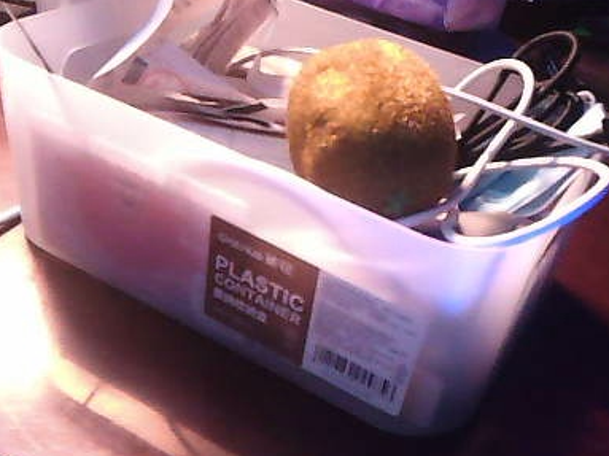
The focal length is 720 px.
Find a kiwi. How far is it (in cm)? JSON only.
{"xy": [368, 118], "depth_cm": 23.6}
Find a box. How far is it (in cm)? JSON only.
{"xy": [385, 316], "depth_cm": 23.2}
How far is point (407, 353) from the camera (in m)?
0.237
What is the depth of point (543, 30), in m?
0.626
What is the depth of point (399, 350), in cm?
23.8
